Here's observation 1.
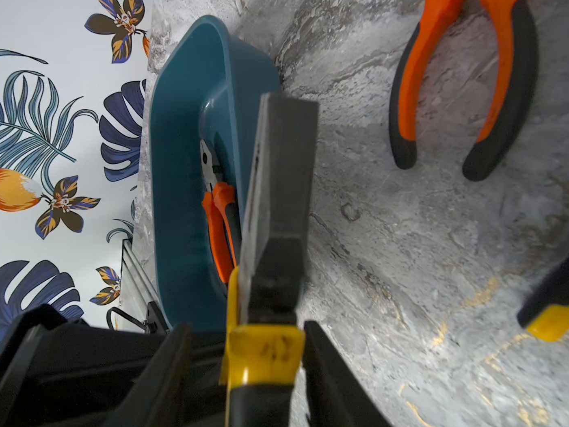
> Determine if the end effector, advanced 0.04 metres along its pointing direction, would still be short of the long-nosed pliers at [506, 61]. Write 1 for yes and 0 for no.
1
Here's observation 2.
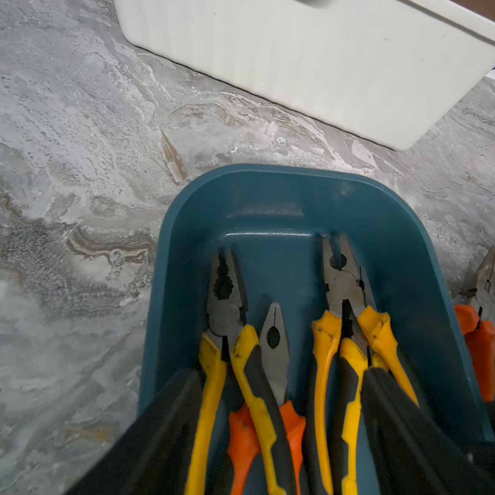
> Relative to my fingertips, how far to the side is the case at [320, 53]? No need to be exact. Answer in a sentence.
Laterally, the case at [320, 53] lies away from the gripper tips by 0.03 metres to the right.
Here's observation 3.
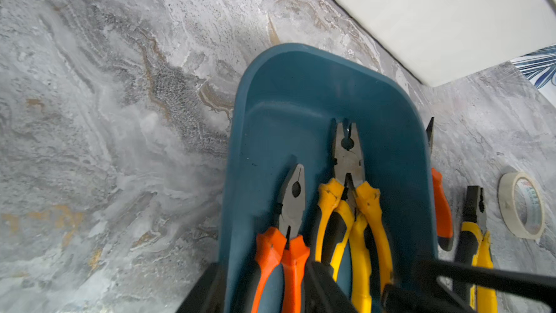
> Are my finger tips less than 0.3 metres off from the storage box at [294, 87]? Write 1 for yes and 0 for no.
1
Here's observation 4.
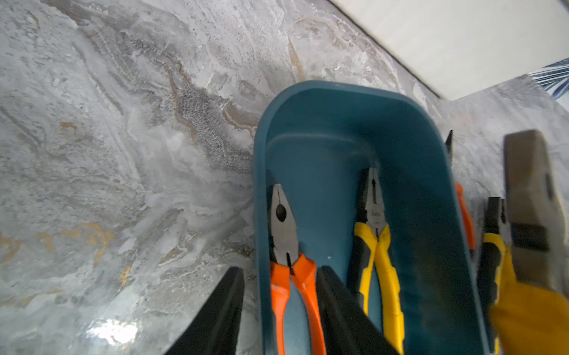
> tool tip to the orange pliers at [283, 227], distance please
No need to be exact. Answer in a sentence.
The gap between the jaw tips and the orange pliers at [283, 227] is about 0.06 metres.
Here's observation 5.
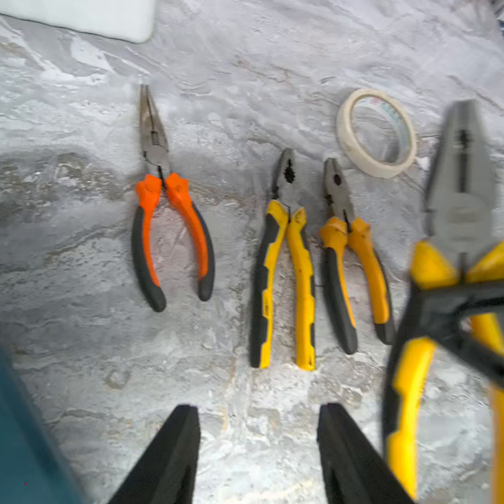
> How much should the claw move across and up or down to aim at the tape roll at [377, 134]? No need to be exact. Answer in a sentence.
The gripper is lined up with the tape roll at [377, 134] once it moves 0.13 metres to the right and 0.03 metres up.
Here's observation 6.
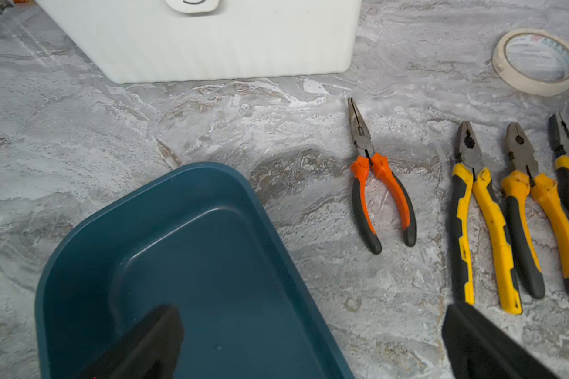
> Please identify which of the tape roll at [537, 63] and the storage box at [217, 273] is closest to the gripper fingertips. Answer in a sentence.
Between the storage box at [217, 273] and the tape roll at [537, 63], the end-of-arm tool is nearest to the storage box.
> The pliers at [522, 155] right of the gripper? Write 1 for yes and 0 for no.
1
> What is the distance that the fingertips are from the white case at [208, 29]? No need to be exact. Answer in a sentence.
Measured from the fingertips, the white case at [208, 29] is 0.29 metres away.
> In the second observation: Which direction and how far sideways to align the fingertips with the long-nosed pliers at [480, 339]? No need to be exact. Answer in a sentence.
In the left-right direction, the long-nosed pliers at [480, 339] are displaced from the claw by 0.14 metres to the right.
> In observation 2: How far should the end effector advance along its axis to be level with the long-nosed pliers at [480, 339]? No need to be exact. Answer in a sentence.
Ignoring sideways offset, the long-nosed pliers at [480, 339] are ahead of the fingertips along the tool axis by 0.08 metres.
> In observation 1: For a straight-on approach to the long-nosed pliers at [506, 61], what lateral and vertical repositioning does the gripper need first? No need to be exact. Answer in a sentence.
In the plane perpendicular to the gripper's axis, the tool must move to align with the long-nosed pliers at [506, 61] by 0.11 metres to the right and 0.08 metres up.
